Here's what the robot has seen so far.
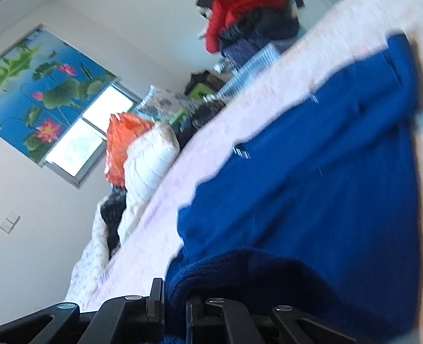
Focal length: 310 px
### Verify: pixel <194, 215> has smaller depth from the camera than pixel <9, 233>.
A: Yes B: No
A

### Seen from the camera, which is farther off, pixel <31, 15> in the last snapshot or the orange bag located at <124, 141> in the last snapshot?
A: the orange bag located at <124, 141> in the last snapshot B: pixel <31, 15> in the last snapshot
B

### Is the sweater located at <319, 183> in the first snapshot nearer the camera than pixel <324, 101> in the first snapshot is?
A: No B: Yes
B

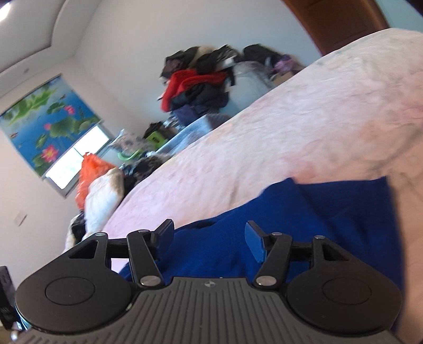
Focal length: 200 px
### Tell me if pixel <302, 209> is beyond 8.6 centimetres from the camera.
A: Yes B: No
A

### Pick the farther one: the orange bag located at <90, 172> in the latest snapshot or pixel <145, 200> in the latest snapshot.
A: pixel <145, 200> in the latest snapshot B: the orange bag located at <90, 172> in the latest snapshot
B

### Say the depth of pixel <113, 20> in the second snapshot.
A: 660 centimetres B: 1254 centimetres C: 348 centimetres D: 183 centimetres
D

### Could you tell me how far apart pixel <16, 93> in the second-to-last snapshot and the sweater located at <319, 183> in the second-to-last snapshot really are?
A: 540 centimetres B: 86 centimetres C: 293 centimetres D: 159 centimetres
C

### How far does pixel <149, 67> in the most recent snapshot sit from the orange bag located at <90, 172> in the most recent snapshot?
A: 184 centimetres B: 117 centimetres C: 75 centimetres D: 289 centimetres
A

